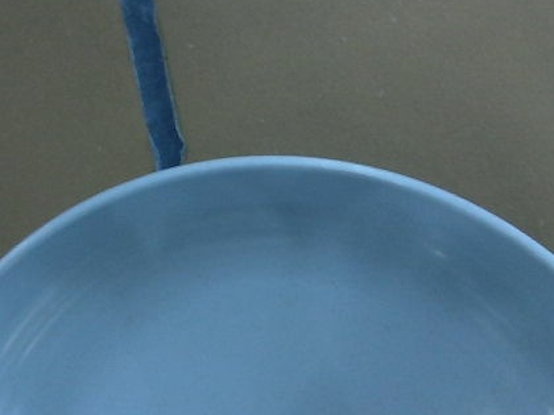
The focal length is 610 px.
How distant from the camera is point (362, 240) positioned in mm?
157

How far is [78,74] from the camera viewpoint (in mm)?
175

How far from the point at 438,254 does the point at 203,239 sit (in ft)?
0.195

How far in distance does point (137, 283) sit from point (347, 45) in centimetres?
8.7

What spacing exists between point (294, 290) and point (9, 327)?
0.075m

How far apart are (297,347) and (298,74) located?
0.246 ft

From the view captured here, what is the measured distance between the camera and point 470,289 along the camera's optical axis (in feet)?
0.510

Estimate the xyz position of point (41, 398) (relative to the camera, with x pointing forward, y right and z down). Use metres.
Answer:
(0.163, -0.064, 0.052)

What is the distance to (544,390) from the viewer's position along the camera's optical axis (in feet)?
0.509

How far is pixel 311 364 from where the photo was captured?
6.40 inches

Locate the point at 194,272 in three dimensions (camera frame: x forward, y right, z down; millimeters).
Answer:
(162, -22, 17)

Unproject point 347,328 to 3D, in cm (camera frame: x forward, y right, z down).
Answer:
(16.2, 1.9, 3.2)

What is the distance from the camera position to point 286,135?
170 millimetres

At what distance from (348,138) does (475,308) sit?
56 millimetres

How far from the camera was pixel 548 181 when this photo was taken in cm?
16.5

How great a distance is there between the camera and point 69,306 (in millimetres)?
159

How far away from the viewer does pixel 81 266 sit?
6.08 inches

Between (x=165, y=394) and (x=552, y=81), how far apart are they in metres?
0.134
